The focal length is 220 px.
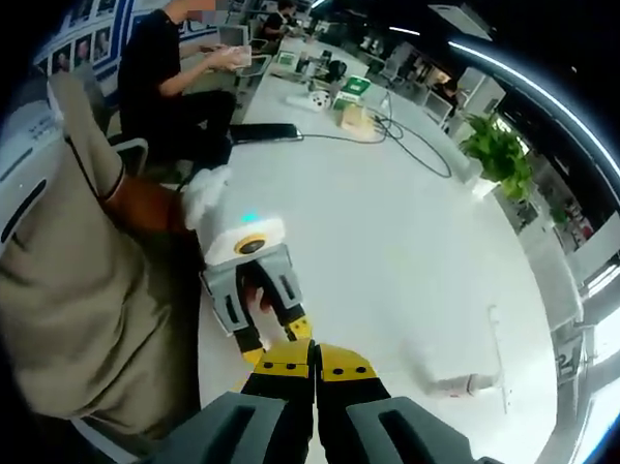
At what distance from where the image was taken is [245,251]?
0.558 feet

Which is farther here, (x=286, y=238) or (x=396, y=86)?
(x=396, y=86)

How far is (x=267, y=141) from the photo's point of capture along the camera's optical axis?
442 mm

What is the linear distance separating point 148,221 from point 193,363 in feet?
0.698

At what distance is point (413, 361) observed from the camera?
25.9 cm

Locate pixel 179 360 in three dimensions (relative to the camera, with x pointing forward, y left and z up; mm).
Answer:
(203, 165, -157)

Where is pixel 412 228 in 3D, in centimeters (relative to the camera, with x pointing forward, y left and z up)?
(43.2, -21.7, 0.7)

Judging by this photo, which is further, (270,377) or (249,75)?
(249,75)

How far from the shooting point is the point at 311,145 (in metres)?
0.492

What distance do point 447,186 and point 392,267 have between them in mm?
499

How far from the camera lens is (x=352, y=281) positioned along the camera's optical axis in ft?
1.024

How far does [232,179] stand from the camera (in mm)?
355

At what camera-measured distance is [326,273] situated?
30.8cm

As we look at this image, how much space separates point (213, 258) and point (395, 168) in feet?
1.797

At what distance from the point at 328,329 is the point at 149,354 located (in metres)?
0.229

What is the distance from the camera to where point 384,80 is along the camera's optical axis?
3.973 metres

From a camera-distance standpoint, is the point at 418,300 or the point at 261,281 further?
the point at 418,300

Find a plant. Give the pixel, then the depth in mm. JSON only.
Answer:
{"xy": [498, 148], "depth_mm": 499}
